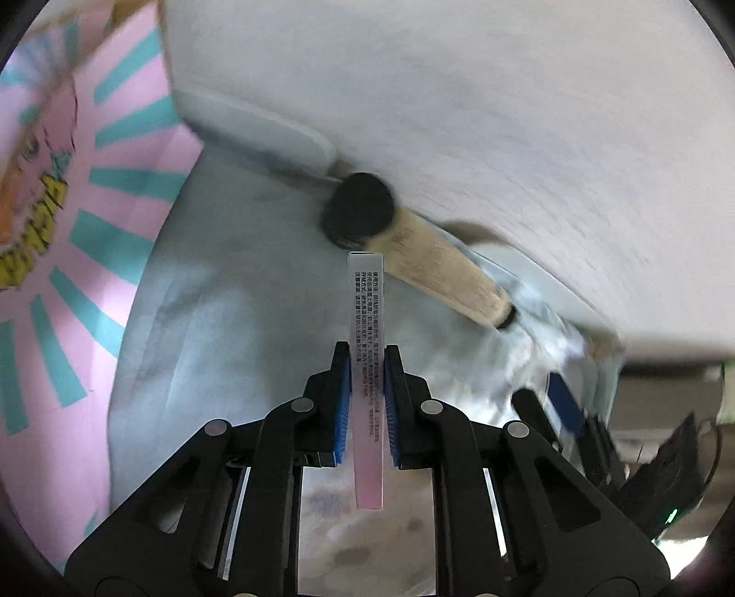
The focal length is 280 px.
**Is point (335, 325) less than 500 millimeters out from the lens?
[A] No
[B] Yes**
[B] Yes

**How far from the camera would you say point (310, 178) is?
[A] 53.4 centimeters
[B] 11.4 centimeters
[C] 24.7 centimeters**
[C] 24.7 centimeters

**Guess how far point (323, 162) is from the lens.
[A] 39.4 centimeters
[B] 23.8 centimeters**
[B] 23.8 centimeters

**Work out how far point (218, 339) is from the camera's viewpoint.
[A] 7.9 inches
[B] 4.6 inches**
[A] 7.9 inches

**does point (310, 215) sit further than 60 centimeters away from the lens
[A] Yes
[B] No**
[B] No

